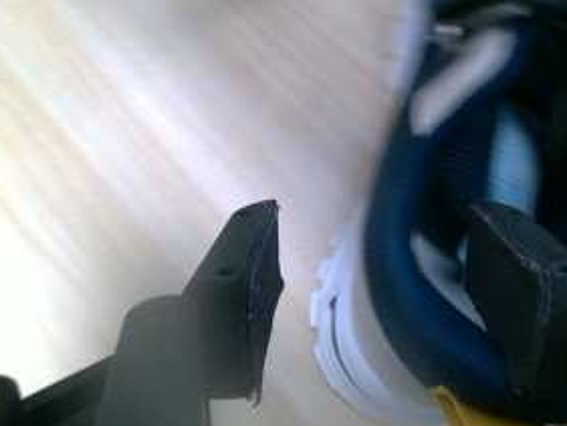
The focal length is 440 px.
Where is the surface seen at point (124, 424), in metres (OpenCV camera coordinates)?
(-0.018, 0.024, 0.052)

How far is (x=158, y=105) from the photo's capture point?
19.7 centimetres

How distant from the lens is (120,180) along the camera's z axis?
7.60 inches

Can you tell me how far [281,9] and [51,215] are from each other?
13.3 centimetres

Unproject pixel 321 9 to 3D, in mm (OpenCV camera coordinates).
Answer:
(18, -94, 199)

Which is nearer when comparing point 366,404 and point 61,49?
point 366,404

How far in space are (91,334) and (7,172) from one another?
7.7cm

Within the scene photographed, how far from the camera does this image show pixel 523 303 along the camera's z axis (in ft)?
0.238

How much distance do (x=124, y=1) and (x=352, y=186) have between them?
0.134 meters

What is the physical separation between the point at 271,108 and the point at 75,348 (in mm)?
125

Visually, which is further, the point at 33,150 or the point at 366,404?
the point at 33,150

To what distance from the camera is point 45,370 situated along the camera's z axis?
18.1 centimetres

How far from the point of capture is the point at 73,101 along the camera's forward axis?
201 mm

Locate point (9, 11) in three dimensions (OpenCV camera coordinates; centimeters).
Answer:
(-12.2, -9.1, 21.0)

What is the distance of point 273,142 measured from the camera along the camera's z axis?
0.191 meters

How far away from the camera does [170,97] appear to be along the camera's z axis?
0.198m

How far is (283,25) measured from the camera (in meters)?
0.199

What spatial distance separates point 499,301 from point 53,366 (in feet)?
0.557

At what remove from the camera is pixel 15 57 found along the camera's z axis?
206mm

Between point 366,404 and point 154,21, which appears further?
point 154,21

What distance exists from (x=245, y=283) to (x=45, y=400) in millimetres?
32
